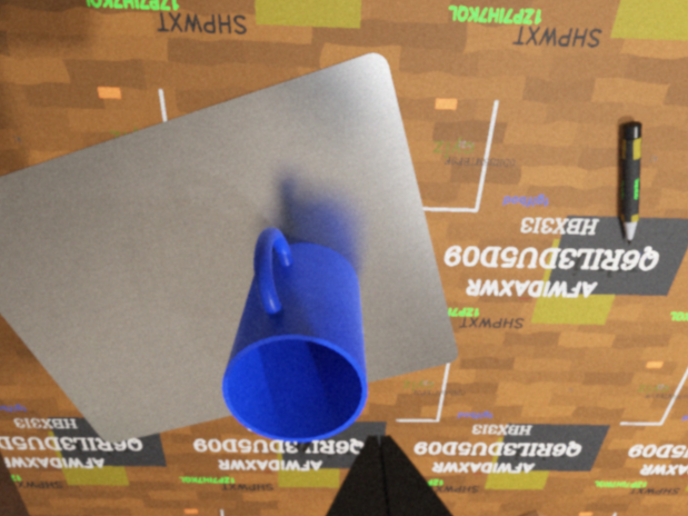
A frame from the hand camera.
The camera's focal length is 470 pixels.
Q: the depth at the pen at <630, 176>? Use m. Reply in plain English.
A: Somewhere near 0.31 m.
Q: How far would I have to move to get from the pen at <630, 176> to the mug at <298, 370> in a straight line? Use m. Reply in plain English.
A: Straight line: 0.26 m.
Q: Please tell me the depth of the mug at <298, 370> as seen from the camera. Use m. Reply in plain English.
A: It's about 0.34 m away.
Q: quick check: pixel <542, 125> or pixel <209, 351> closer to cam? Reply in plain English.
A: That would be pixel <542, 125>.
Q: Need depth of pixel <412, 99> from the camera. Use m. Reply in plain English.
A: Its depth is about 0.30 m.
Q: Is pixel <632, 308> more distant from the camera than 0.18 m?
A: Yes.
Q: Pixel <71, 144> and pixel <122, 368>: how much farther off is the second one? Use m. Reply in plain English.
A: The gap is 0.09 m.
